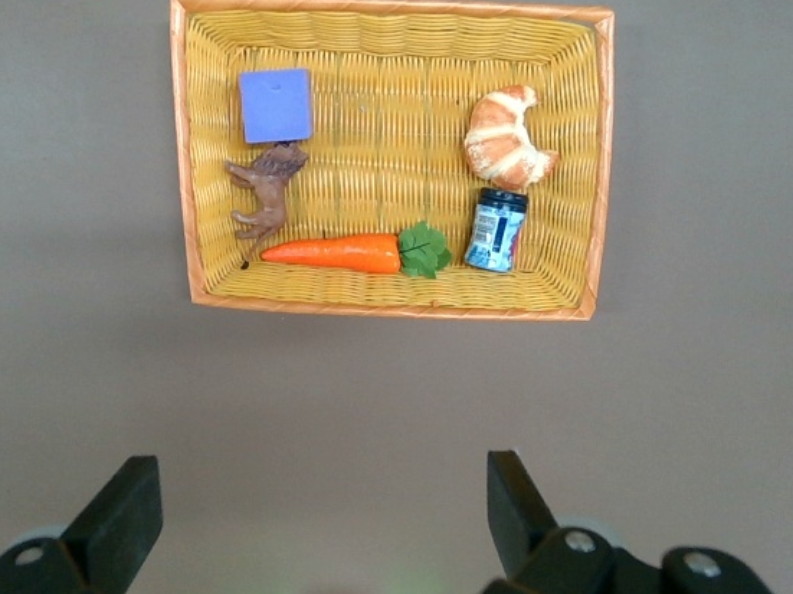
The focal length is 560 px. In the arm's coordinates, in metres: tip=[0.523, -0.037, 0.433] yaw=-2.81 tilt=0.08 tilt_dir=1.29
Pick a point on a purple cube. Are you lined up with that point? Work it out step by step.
Purple cube: pixel (275, 97)
Spot straight below the gripper: (367, 246)
Error right in the image ≈ -0.081 m
Error up in the image ≈ 0.141 m
Image right, in the arm's axes = (cos(yaw), sin(yaw)) = (cos(-2.81), sin(-2.81)) = (-0.946, -0.326)
Image up, in the arm's axes = (-sin(yaw), cos(yaw)) = (0.326, -0.946)
Move = error right × image right + error up × image up = -0.081 × (-0.946, -0.326) + 0.141 × (0.326, -0.946) = (0.123, -0.107) m
Goal = tip + move = (0.523, -0.037) + (0.123, -0.107) = (0.646, -0.144) m
Length of the move = √(0.123² + (-0.107)²) = 0.163 m
Lined up (within 0.02 m)? 0.163 ≥ 0.02, so no
